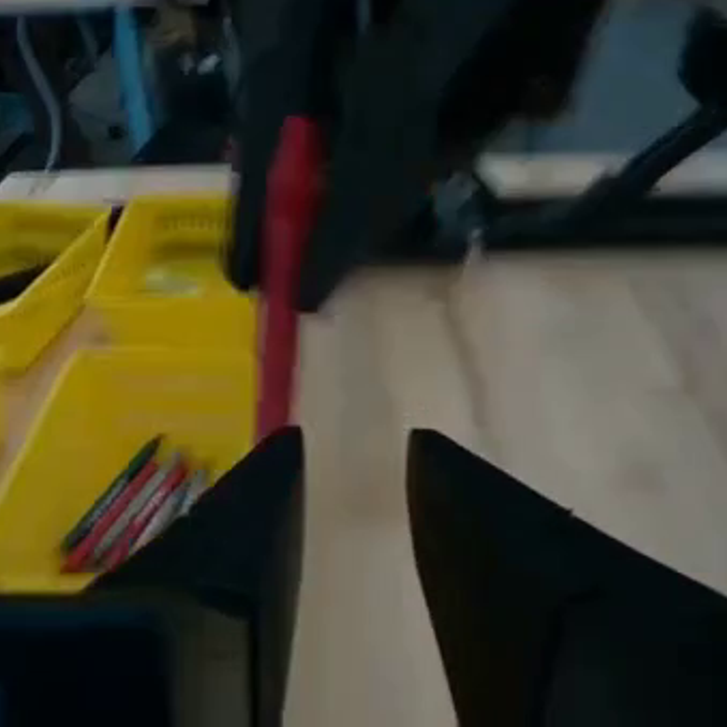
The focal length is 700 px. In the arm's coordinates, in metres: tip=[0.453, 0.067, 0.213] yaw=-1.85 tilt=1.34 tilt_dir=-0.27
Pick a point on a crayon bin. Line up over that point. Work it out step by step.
Crayon bin: at (97, 481)
Where the gripper would land: below the picture
Error right in the picture ≈ -0.136 m
Error up in the picture ≈ 0.200 m
Picture right, in the arm's axes = (cos(yaw), sin(yaw)) = (cos(-1.85), sin(-1.85)) = (-0.276, -0.961)
Picture up, in the arm's axes = (-sin(yaw), cos(yaw)) = (0.961, -0.276)
Move = error right × picture right + error up × picture up = -0.136 × (-0.276, -0.961) + 0.200 × (0.961, -0.276) = (0.230, 0.075) m
New position = tip + move = (0.453, 0.067) + (0.230, 0.075) = (0.683, 0.142) m
Length of the move = √(0.230² + 0.075²) = 0.242 m
Lined up before moving (within 0.02 m)? 0.242 ≥ 0.02, so no
